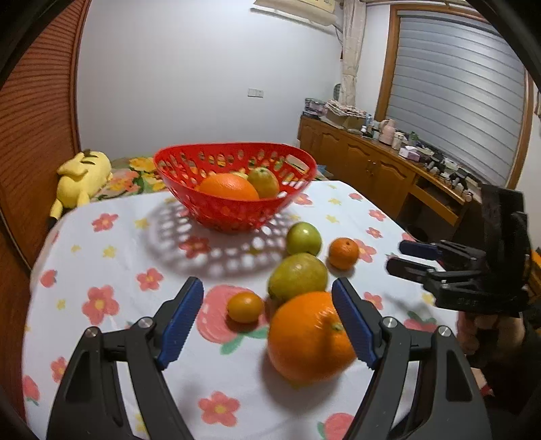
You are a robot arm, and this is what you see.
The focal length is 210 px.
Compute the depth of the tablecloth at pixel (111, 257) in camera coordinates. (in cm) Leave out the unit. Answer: 22.6
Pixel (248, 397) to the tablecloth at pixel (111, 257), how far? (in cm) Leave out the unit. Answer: 24.3
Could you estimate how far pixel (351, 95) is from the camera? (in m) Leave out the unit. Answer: 1.784
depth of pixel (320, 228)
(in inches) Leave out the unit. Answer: 14.0
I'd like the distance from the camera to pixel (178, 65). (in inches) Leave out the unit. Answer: 53.9
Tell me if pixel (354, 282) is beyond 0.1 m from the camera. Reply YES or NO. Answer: YES
